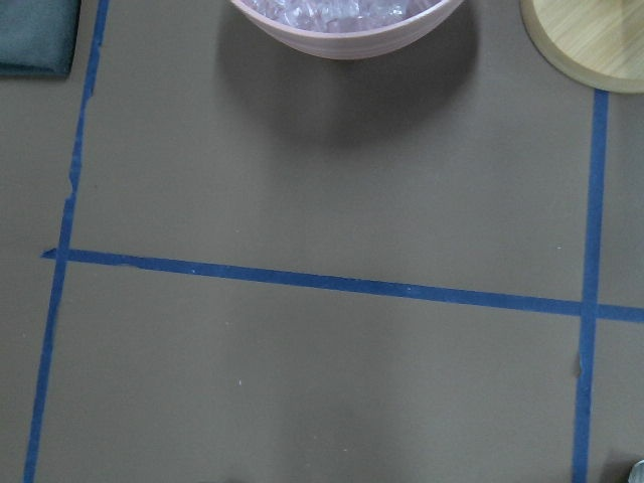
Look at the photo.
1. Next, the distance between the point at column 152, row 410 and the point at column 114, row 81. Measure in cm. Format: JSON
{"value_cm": 26.7}
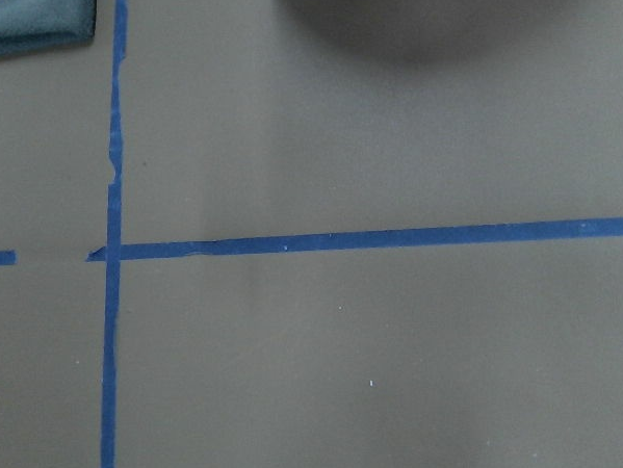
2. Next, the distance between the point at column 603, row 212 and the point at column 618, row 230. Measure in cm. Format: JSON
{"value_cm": 1.2}
